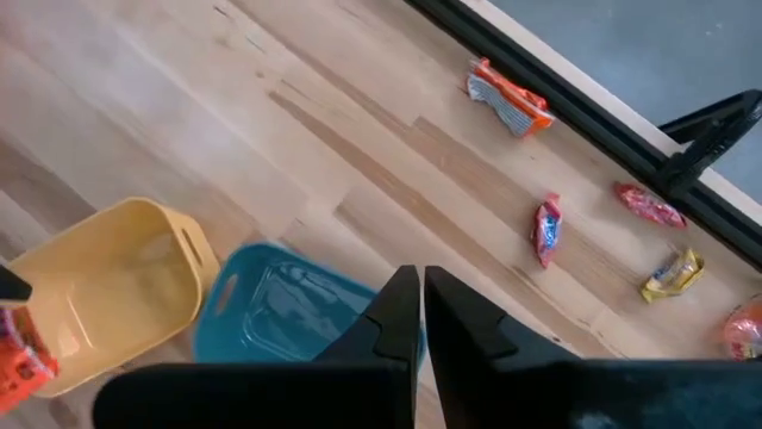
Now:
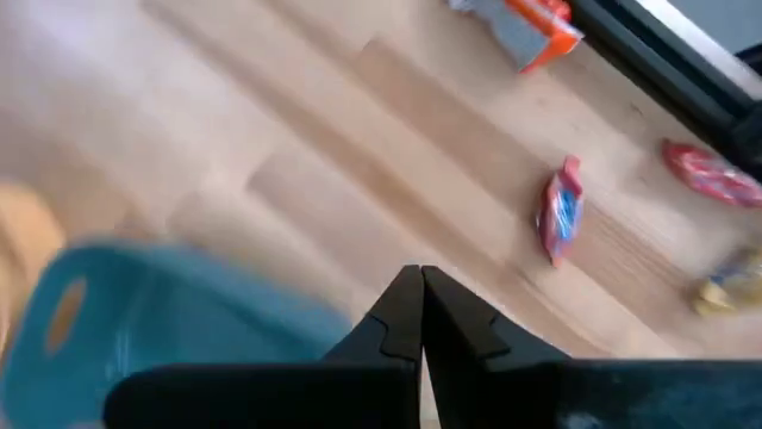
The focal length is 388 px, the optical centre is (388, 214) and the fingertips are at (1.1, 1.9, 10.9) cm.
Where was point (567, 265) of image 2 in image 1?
[553, 266]
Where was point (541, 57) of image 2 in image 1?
[530, 131]
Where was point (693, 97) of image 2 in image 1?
[630, 154]
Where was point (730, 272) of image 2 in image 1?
[664, 270]
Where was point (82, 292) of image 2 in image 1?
[237, 277]
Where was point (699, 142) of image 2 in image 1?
[638, 183]
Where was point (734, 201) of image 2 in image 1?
[661, 222]
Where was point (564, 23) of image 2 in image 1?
[543, 110]
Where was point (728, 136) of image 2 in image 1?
[655, 179]
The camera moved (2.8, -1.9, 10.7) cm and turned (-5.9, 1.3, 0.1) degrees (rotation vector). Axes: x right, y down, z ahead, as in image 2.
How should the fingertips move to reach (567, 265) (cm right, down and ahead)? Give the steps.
Same point in image 1: (553, 266)
Lens distortion: small
Corrected for the turn = (553, 266) rotated by (5.9, -1.3, -0.1) degrees = (541, 225)
Disparity in y = 225 - 265 = -40 px
Pixels from centre = 225 - 214 = 11 px
Depth = (focal length * move down - pixels from centre * move ahead) / disparity = (388 * (-1.9) - 11 * 10.7) / (-40) = (-737.2 - 117.7) / (-40) = -854.9 / (-40) = 21.4 cm
Right of the camera = (x - centre x) * depth / focal length = (567 - 388) * 21.4 / 388 = 9.9 cm
Down from the camera = (y - centre y) * depth / focal length = (265 - 214) * 21.4 / 388 = 2.8 cm
Offset = (right, down, depth) - fingertips = (9.9, 2.8, 21.4) - (1.1, 1.9, 10.9) = (8.8, 0.9, 10.5) cm
Would closing now pinch that exact spot? no
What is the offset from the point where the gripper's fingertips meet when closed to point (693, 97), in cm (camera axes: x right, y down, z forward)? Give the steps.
Same point in image 1: (630, 154)
Lens distortion: small
Corrected for the turn = (630, 154) rotated by (5.9, -1.3, -0.1) degrees = (623, 113)
Disparity in x = 623 - 693 = -70 px
Pixels from centre = 623 - 388 = 235 px
Depth = (focal length * move right - pixels from centre * move ahead) / disparity = (388 * 2.8 - 235 * 10.7) / (-70) = (1086.4 - 2514.5) / (-70) = -1428.1 / (-70) = 20.4 cm
Right of the camera: about 16.3 cm
Down from the camera: about -6.2 cm
Offset = (right, down, depth) - fingertips = (16.3, -6.2, 20.4) - (1.1, 1.9, 10.9) = (15.2, -8.1, 9.5) cm
Would closing now pinch that exact spot? no
